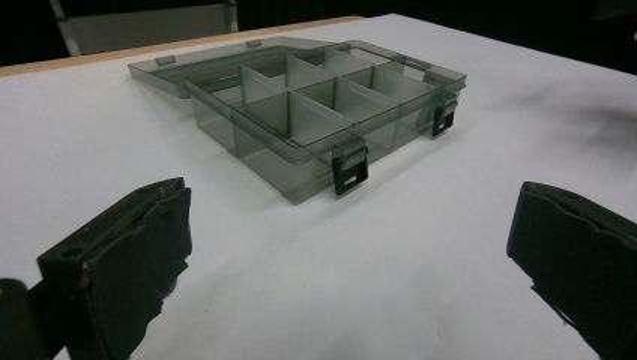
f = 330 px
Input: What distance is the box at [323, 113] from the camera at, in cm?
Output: The camera is 21.6cm from the box at [323, 113].
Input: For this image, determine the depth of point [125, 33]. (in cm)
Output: Point [125, 33] sits about 150.5cm away.
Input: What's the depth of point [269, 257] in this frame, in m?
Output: Roughly 0.167m.
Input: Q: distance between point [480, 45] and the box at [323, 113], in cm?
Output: Estimated: 42.0cm.
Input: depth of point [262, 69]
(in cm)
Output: Close to 29.0cm.
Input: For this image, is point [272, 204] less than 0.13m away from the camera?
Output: no
